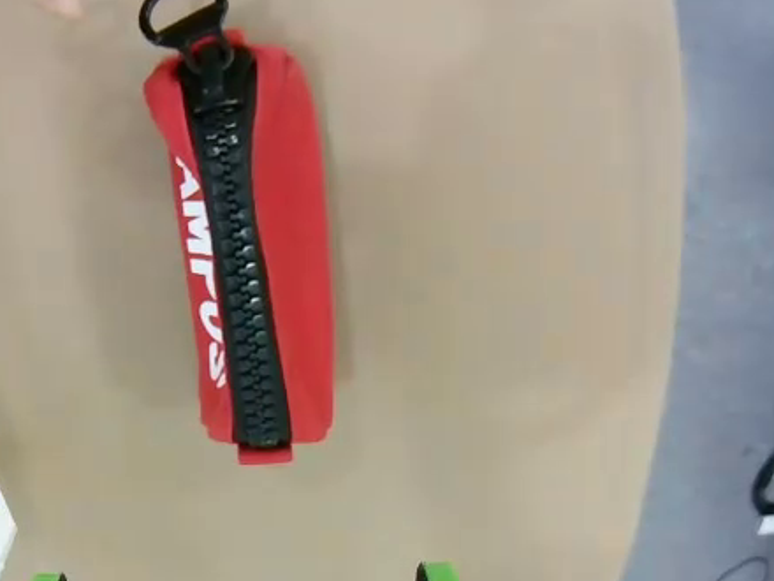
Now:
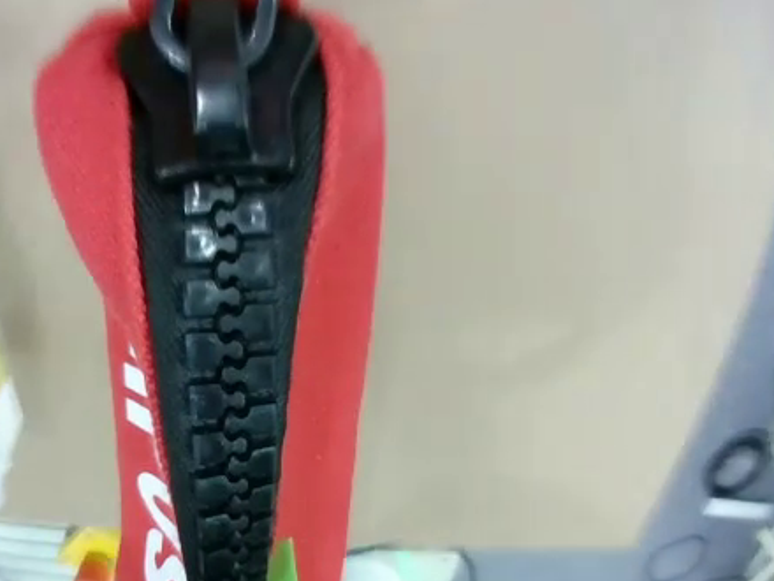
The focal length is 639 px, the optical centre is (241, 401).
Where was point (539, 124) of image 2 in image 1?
[408, 199]
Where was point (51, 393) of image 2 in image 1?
[39, 500]
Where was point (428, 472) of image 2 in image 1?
[386, 538]
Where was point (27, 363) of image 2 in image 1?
[12, 478]
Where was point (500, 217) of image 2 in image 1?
[392, 292]
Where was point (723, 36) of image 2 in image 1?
[581, 63]
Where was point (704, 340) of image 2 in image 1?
[638, 368]
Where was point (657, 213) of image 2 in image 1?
[551, 256]
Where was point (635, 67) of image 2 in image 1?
[493, 122]
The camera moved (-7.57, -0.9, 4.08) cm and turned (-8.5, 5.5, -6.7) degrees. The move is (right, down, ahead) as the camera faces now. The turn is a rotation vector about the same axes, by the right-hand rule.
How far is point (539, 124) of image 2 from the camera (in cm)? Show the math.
In image 1: (408, 199)
Lens distortion: too large to triangulate
Estimated depth ≈ 27.9 cm
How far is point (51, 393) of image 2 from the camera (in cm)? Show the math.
In image 1: (39, 500)
Lens distortion: too large to triangulate
Estimated depth ≈ 41.1 cm
